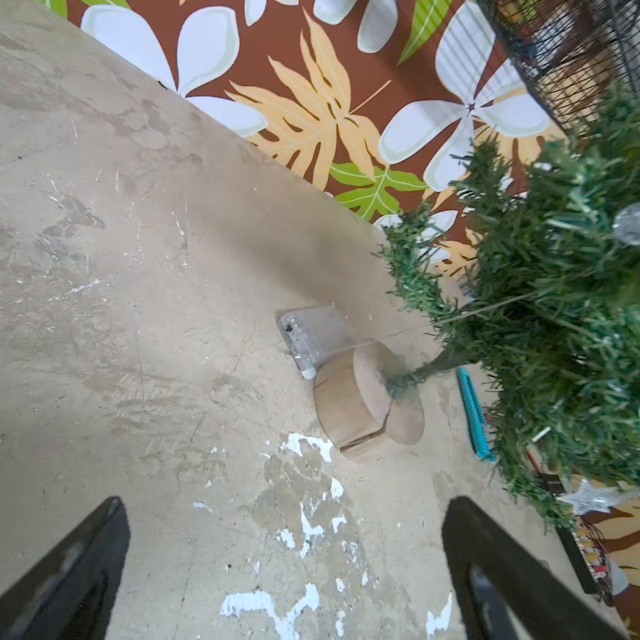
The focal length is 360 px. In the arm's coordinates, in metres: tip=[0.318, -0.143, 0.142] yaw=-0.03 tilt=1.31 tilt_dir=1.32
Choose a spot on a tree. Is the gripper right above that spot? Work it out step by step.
Tree: at (594, 321)
Where the gripper would land: (115, 590)
Gap right in the picture ≈ 0.124 m
Gap up in the picture ≈ 0.084 m
Picture right, in the arm's axes = (cos(yaw), sin(yaw)) = (cos(-0.03), sin(-0.03)) = (1.000, -0.030)
Picture up, in the arm's axes = (-sin(yaw), cos(yaw)) = (0.030, 1.000)
Move = gap right * picture right + gap up * picture up = 0.124 * (1.000, -0.030) + 0.084 * (0.030, 1.000) = (0.127, 0.080) m
Goal = tip + move = (0.318, -0.143) + (0.127, 0.080) = (0.445, -0.063) m
Length of the move = sqrt(0.127^2 + 0.080^2) = 0.150 m
Lined up (within 0.02 m)? 0.150 >= 0.02, so no
